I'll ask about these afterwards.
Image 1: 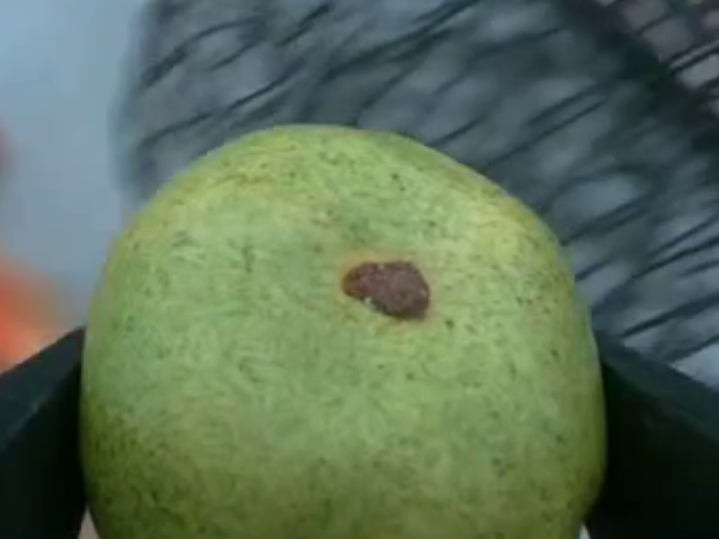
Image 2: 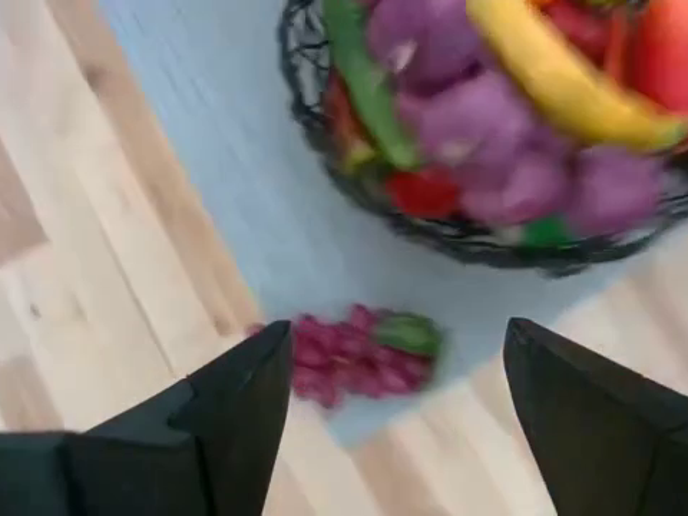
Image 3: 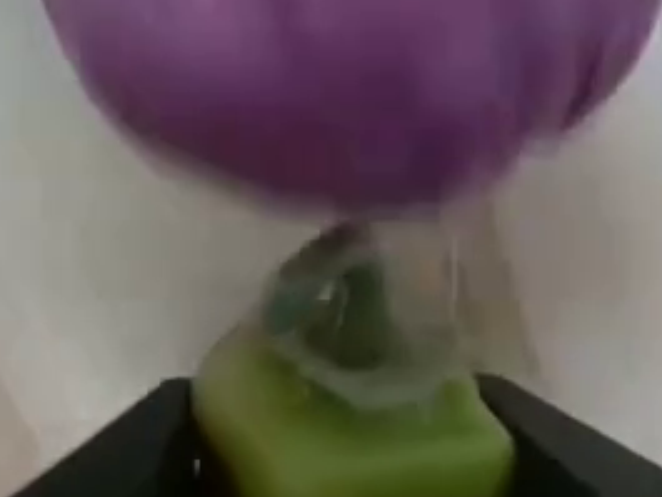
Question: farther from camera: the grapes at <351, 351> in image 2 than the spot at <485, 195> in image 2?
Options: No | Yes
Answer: Yes

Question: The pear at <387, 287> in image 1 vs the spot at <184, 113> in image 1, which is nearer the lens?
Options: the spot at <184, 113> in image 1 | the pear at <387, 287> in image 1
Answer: the pear at <387, 287> in image 1

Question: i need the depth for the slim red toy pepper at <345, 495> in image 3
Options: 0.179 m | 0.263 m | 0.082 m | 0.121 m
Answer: 0.082 m

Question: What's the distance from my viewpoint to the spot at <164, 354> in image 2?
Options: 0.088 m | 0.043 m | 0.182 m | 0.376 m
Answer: 0.376 m

